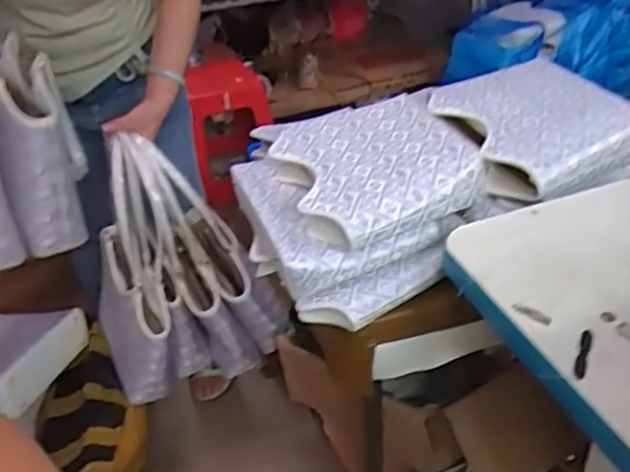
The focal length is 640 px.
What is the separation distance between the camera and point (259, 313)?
4.257ft

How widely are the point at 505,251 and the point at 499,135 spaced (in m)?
0.264

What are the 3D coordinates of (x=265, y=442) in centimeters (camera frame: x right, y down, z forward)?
(-11.8, 49.6, 155.6)

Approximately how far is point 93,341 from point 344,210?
82.2cm

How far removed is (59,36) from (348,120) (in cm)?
51.2

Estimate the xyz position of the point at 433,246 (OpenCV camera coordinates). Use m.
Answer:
(0.173, 0.016, 0.931)

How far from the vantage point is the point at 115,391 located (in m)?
1.310

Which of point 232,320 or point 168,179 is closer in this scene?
point 168,179

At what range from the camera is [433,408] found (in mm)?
1154

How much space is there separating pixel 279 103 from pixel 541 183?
6.113 feet

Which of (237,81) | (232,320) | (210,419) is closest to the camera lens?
(232,320)

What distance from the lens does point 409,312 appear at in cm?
91.9

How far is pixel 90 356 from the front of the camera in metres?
1.392

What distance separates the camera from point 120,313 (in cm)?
124.6

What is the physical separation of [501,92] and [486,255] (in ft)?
1.274

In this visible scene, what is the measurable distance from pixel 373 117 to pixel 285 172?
178 mm

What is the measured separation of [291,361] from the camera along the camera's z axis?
1.328 m

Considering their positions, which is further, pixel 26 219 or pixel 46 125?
pixel 26 219

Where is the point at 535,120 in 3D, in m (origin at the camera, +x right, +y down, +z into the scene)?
(0.356, -0.186, 1.023)

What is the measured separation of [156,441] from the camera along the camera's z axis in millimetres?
1602

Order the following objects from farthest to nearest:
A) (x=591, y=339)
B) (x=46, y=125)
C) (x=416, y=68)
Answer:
1. (x=416, y=68)
2. (x=46, y=125)
3. (x=591, y=339)

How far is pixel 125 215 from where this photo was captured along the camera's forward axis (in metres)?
1.239

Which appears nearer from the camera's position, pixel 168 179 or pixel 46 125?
pixel 46 125
